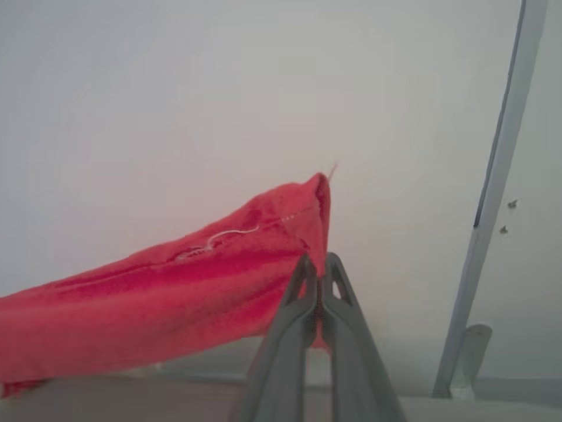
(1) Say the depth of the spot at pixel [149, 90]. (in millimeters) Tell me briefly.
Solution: Approximately 263 millimetres.
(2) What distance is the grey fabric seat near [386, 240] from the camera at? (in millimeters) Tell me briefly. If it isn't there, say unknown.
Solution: unknown
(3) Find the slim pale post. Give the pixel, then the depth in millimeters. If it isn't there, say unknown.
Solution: [491, 194], 293 millimetres
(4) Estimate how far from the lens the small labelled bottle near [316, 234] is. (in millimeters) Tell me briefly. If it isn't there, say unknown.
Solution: unknown
